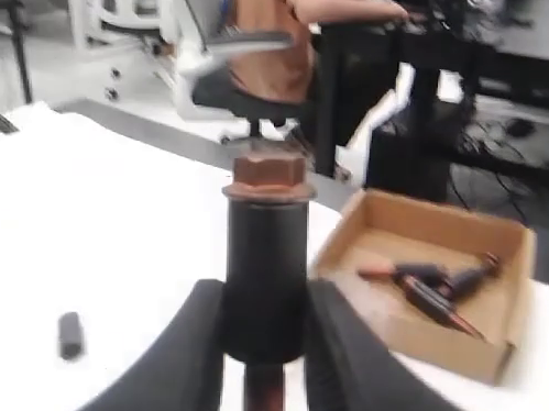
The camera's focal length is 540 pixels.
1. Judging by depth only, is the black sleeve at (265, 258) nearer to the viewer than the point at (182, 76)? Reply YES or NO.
YES
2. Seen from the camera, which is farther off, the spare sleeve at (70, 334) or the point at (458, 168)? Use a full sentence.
As for the spare sleeve at (70, 334) and the point at (458, 168), the farther away is the point at (458, 168).
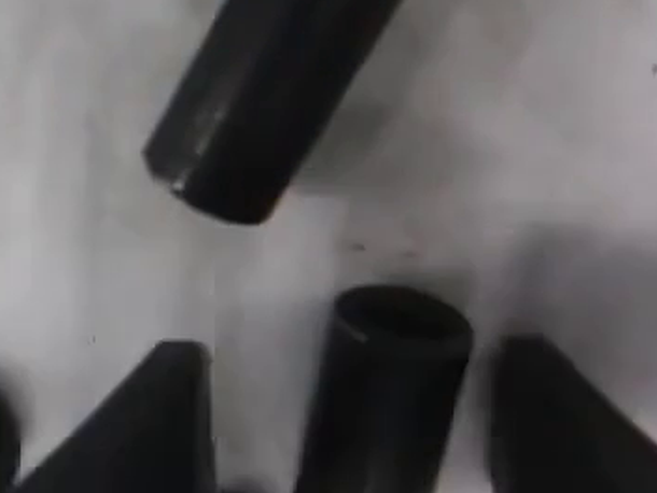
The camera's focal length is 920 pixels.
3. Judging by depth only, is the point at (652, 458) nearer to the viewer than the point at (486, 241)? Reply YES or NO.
YES
